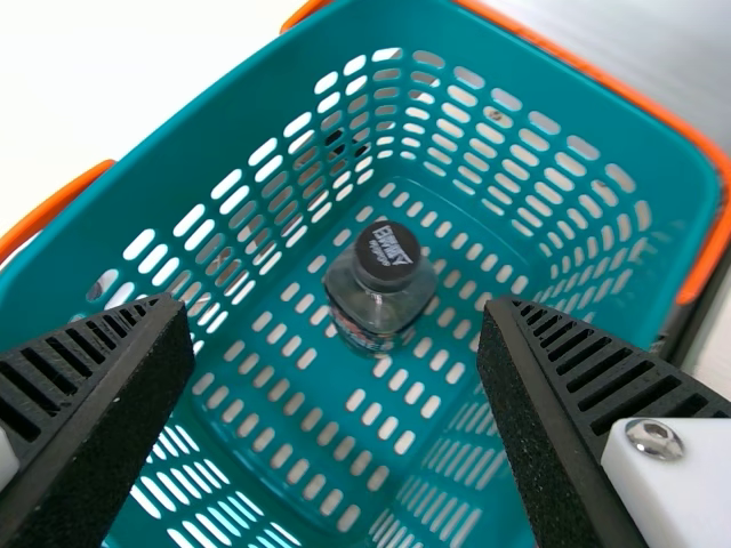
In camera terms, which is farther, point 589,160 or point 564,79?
point 589,160

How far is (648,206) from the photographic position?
295 mm

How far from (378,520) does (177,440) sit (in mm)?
164

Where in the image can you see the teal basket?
(246, 109)

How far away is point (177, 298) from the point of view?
31.5cm

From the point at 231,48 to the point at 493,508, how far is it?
517mm

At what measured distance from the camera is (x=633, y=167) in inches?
11.94

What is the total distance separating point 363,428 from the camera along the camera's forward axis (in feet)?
1.224

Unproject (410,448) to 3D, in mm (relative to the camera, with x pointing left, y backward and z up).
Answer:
(-37, -369, -151)

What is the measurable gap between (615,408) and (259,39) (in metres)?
0.549

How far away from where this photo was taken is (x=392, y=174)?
1.527 feet

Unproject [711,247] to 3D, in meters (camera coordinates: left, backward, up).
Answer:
(-0.174, -0.223, 0.010)

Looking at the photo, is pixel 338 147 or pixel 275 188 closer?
pixel 275 188

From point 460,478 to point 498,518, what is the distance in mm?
62

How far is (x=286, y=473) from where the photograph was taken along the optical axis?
35.8 centimetres

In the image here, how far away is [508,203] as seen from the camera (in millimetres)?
412

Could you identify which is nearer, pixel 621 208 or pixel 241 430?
pixel 621 208

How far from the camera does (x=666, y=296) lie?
0.697 feet
